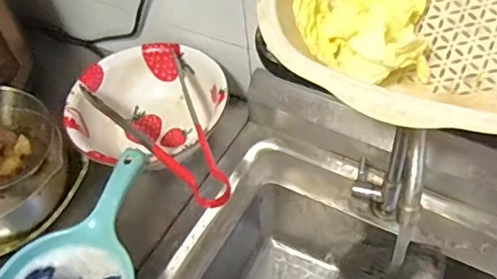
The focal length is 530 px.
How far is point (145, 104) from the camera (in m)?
0.750
